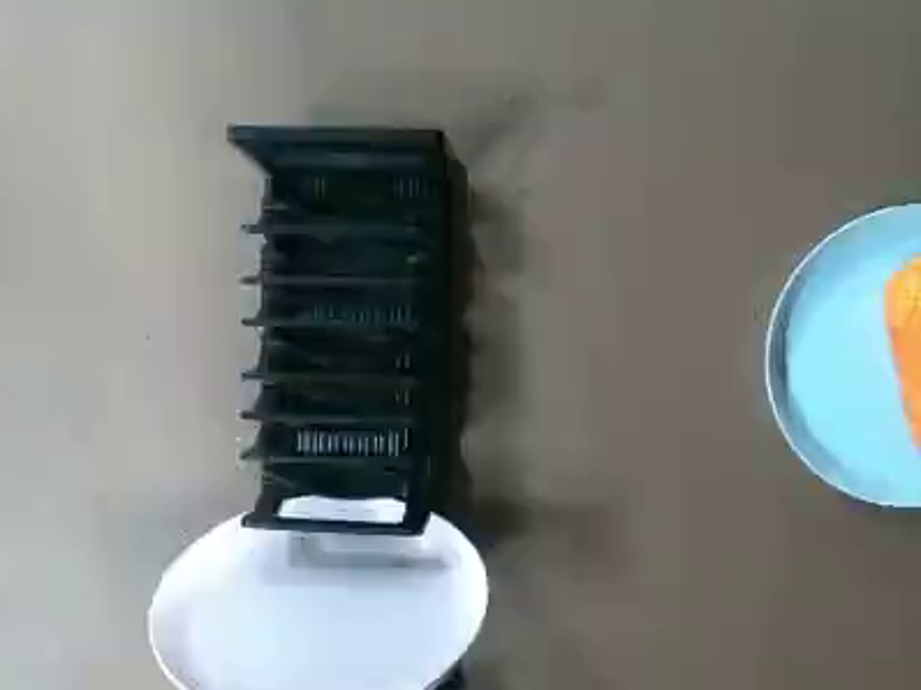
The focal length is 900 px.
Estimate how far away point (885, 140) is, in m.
0.547
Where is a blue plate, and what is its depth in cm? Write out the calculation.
Location: (831, 378)
Edges: (918, 204), (918, 505)
Size in the image = 505 − 204 = 301 px
Actual size ≈ 18.6 cm
Distance = focal length × actual size ÷ size in the image = 900 × 18.6 ÷ 301 = 55.6 cm
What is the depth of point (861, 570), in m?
0.578
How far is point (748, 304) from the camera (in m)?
0.561
